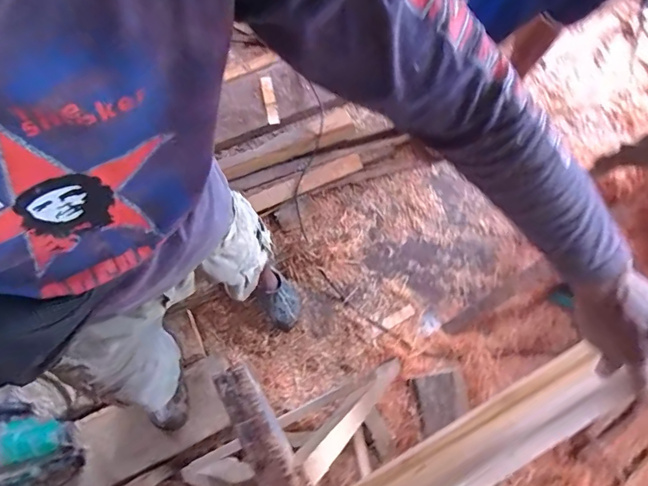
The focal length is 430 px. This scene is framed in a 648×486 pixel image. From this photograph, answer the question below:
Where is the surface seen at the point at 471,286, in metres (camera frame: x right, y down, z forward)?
(0.511, 0.152, 1.496)

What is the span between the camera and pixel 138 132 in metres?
0.330

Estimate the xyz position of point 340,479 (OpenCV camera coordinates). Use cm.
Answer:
(4.9, 70.0, 127.2)

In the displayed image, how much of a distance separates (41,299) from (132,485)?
974mm

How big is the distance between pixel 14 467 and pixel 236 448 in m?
0.625

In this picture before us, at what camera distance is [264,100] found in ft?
5.002

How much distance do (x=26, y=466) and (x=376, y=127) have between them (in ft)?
4.867

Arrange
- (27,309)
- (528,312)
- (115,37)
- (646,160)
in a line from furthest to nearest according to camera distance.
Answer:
(528,312), (646,160), (27,309), (115,37)

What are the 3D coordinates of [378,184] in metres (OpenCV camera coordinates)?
(0.199, -0.213, 1.579)

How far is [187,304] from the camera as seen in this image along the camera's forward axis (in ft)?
4.492

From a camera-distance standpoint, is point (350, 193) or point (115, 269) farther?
point (350, 193)

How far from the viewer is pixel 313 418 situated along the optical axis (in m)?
1.306

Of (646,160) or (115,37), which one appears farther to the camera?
(646,160)

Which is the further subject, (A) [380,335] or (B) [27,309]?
(A) [380,335]

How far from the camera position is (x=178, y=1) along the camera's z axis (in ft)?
0.800

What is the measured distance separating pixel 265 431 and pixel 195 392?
2.361ft

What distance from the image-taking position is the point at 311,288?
4.858 feet

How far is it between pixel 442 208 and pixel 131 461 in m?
1.277

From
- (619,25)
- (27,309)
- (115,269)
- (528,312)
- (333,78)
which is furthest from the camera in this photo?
(619,25)

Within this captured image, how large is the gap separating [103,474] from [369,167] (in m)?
1.253

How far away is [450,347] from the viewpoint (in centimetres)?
140.7

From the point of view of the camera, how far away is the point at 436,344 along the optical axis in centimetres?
142.4

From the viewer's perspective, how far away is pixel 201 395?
1.278 metres
